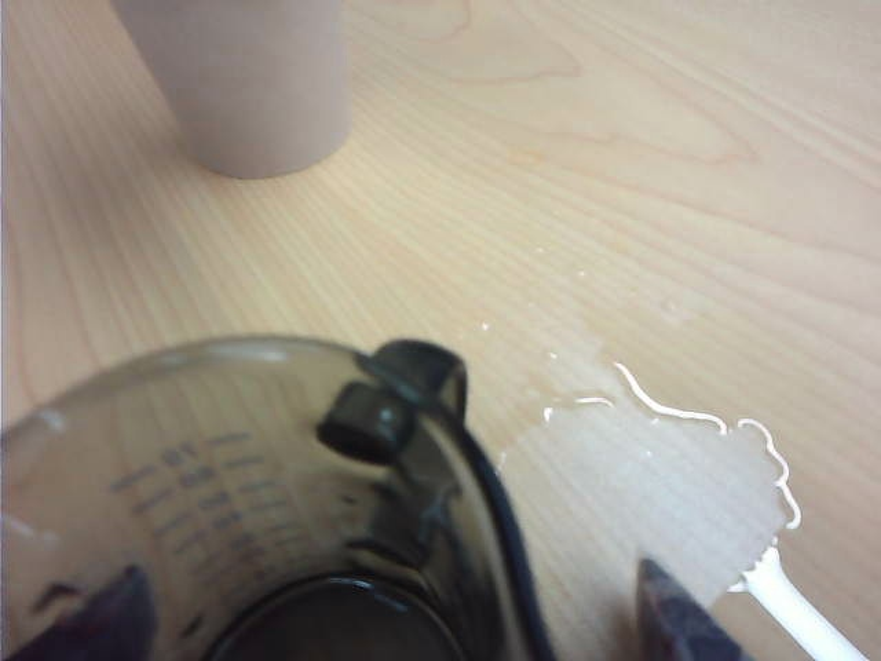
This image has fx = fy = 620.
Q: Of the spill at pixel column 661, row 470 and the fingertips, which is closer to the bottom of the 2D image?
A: the fingertips
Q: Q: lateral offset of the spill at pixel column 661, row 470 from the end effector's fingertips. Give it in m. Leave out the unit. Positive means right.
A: 0.049
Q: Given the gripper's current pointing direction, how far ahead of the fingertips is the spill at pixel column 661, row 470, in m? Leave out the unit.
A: 0.028
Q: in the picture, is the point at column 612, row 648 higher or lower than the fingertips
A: lower
